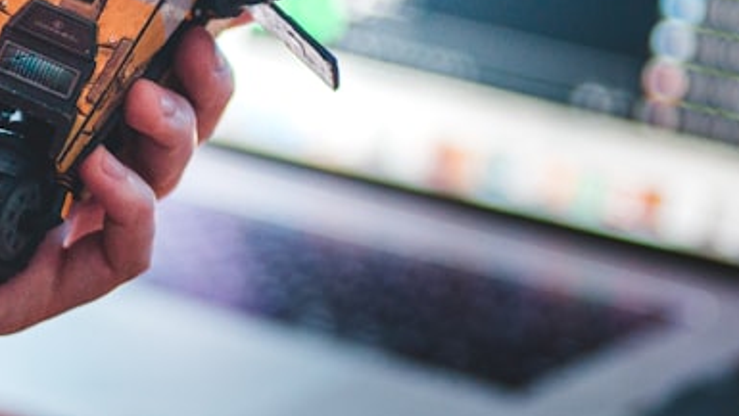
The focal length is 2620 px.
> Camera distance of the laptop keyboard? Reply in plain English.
Its depth is about 101.6 cm.
